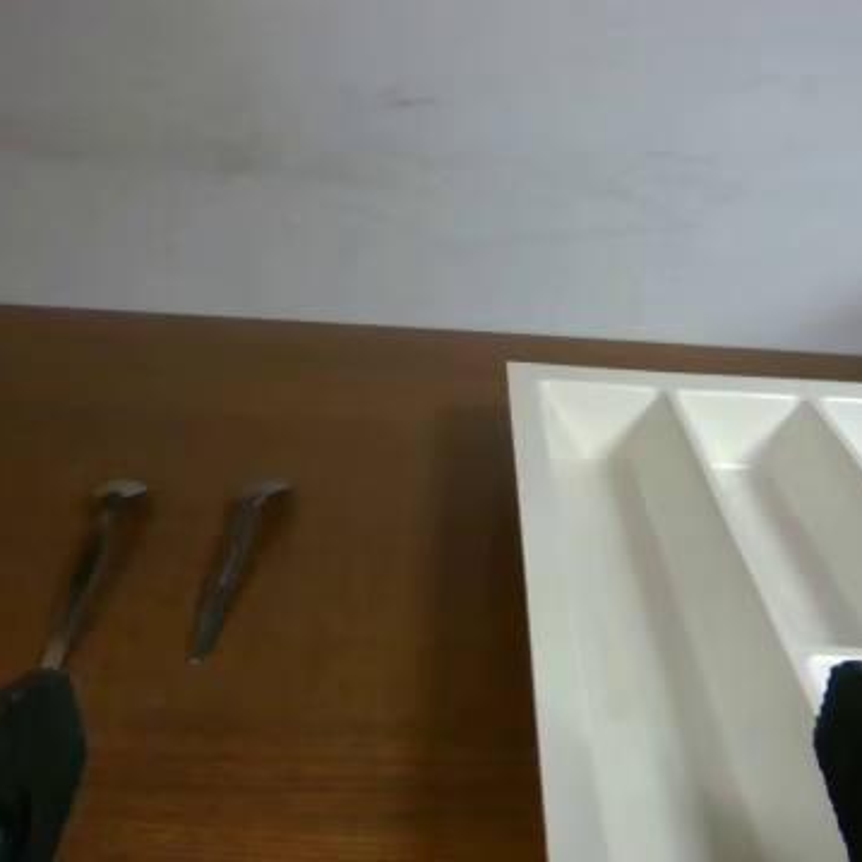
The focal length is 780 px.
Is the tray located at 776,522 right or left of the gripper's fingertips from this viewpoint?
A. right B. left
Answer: A. right
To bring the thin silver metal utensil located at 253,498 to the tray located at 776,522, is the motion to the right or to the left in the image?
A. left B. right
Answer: B. right
